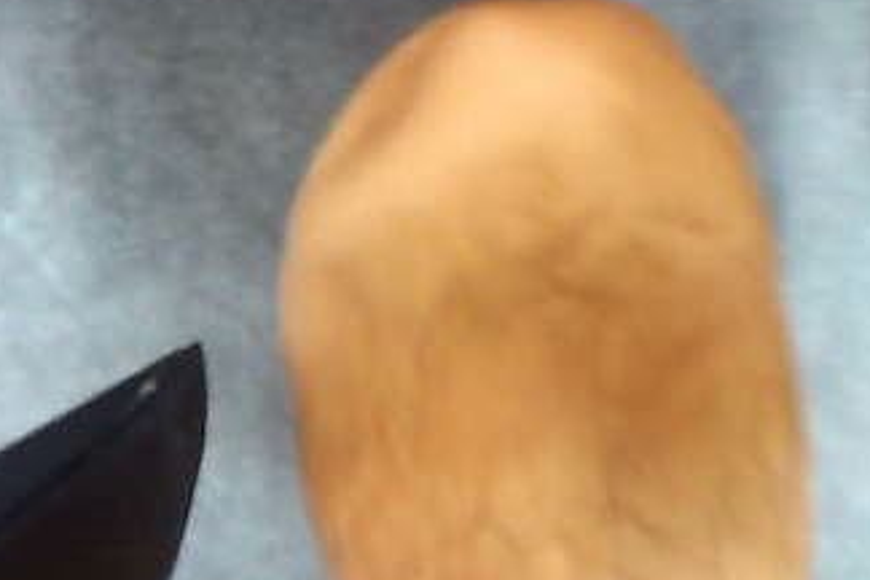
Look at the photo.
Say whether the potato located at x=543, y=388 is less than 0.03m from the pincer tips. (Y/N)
Y
